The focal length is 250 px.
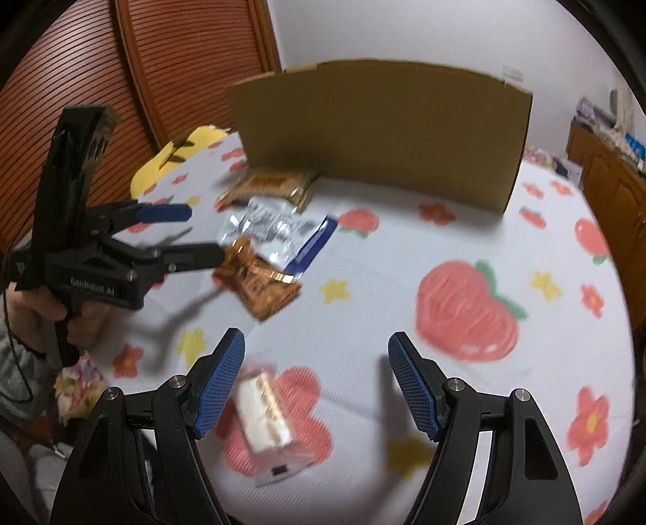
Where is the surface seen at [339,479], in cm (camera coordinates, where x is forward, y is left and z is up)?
(8.5, -1.1, -10.0)

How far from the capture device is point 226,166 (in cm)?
34.0

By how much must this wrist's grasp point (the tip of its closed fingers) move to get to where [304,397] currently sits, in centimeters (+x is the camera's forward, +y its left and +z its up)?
(-1.2, 0.7, -3.1)

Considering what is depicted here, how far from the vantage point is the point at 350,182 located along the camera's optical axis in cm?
24.6

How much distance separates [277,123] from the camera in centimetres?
22.7

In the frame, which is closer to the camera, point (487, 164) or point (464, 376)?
point (464, 376)

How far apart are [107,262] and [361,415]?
6.22 inches

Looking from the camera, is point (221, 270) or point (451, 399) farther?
point (221, 270)

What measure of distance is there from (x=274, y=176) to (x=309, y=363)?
7.36 inches

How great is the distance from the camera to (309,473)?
0.089 metres

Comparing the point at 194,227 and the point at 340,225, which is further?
the point at 194,227

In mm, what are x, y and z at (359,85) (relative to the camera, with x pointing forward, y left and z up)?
(163, -36, 151)

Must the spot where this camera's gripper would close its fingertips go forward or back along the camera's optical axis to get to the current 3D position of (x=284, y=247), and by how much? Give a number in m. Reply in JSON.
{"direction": "forward", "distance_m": 0.050}

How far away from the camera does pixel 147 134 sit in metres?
0.625

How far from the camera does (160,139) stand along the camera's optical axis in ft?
2.112

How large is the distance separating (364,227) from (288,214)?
64 mm

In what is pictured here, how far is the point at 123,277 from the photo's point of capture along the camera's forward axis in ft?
0.324

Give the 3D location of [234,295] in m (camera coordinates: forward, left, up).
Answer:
(0.169, 0.057, -0.019)

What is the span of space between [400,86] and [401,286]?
155 millimetres

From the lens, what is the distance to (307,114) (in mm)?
206

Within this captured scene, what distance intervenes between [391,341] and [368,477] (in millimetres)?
70

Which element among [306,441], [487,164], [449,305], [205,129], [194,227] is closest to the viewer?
[306,441]

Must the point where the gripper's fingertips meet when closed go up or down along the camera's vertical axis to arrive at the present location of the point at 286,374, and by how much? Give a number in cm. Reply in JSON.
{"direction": "down", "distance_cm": 2.2}

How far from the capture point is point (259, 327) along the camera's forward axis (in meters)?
0.150

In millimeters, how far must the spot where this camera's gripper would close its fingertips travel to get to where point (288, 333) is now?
23

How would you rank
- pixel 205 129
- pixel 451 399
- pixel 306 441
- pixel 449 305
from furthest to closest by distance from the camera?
pixel 205 129 → pixel 449 305 → pixel 306 441 → pixel 451 399

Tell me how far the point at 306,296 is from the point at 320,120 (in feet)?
0.540
